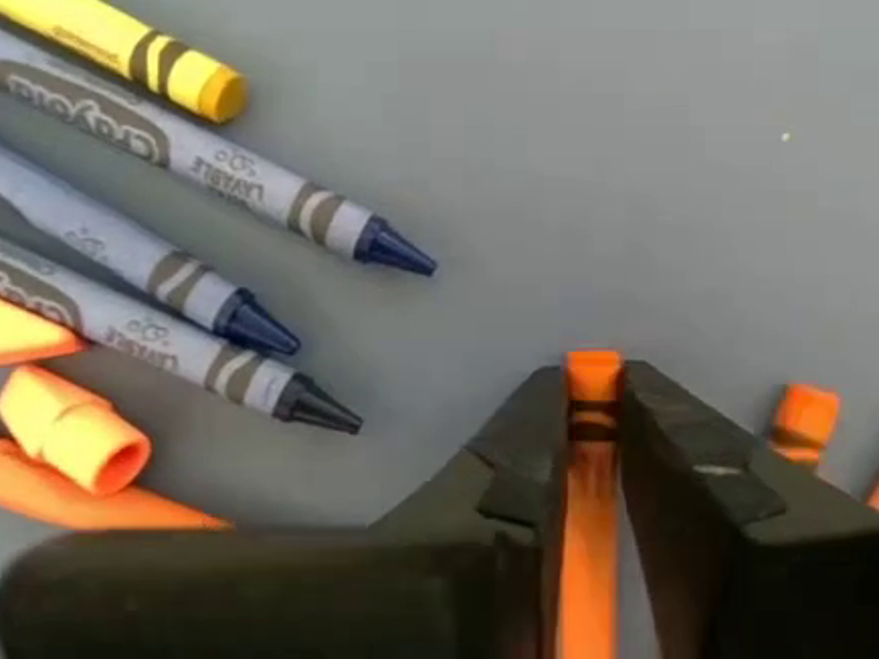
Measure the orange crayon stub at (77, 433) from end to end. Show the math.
Real span ≈ 2.4 cm
Edges: (2, 389), (139, 470)
Apparent span = √((139 - 2)² + (470 - 389)²) = 159 px
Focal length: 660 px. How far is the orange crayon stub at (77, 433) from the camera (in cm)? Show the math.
Distance from the camera = focal length × real span / apparent span = 660 × 2.4 / 159 = 10.0 cm
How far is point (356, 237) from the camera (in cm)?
10.0
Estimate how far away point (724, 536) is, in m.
0.065
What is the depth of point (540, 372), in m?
0.102
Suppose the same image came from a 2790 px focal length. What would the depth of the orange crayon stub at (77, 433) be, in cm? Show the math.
Distance from the camera = focal length × real span / apparent span = 2790 × 2.4 / 159 = 42.1 cm
